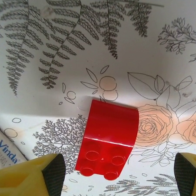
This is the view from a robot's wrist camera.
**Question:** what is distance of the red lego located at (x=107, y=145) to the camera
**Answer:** 10.4 cm.

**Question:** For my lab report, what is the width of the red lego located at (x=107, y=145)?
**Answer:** 3.1 cm.

